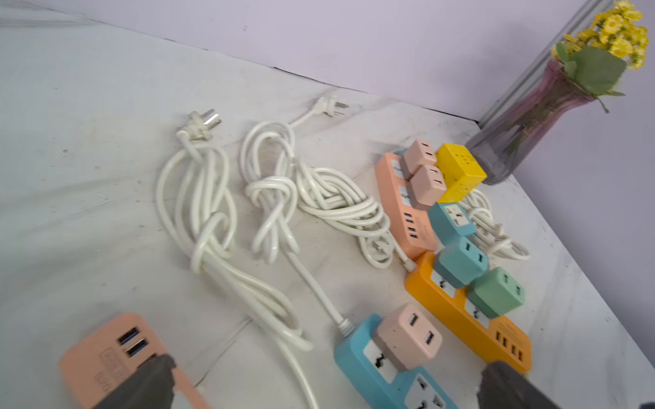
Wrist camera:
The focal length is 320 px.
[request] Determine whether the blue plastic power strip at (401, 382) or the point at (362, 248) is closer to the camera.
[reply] blue plastic power strip at (401, 382)
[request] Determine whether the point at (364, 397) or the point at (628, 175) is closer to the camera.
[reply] point at (364, 397)
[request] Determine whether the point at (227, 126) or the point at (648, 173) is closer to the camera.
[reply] point at (227, 126)
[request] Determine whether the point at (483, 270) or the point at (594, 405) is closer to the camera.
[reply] point at (483, 270)
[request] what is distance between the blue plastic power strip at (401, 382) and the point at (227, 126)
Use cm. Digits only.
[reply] 33.8
